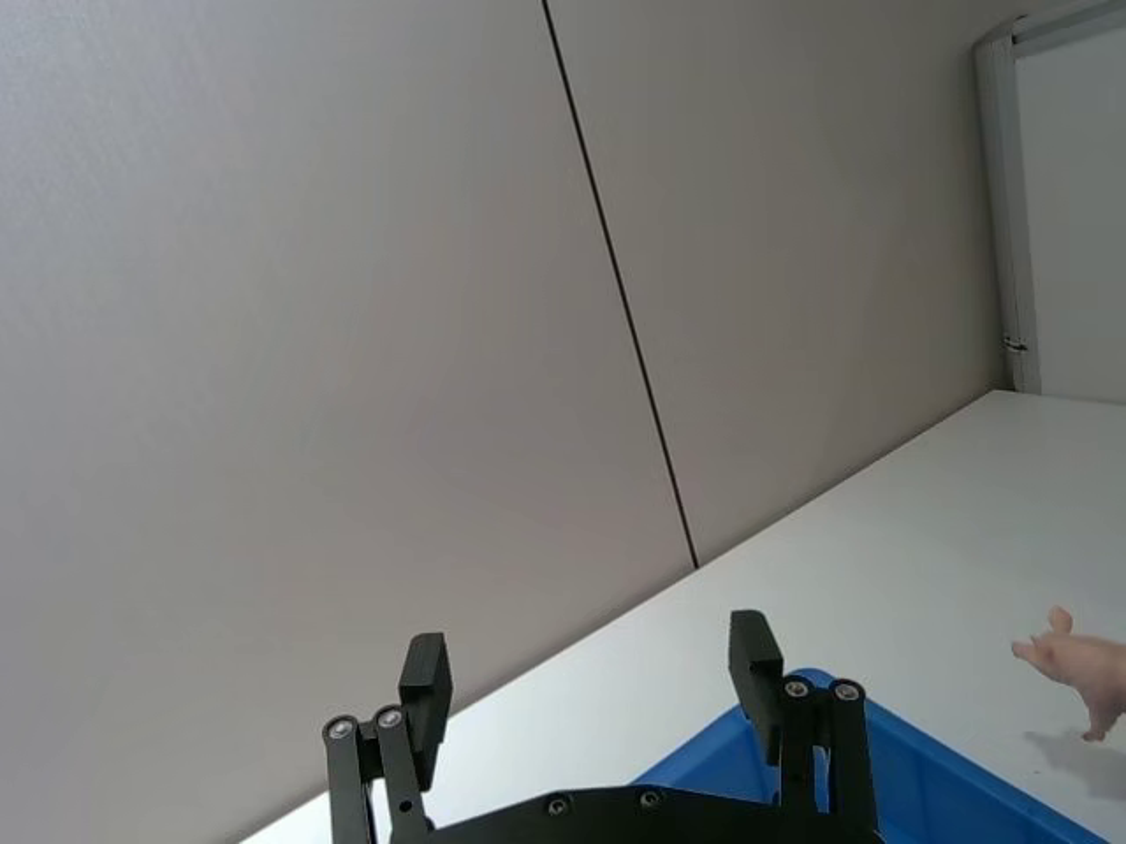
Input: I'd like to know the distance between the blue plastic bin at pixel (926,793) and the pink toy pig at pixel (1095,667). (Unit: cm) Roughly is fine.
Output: 9 centimeters
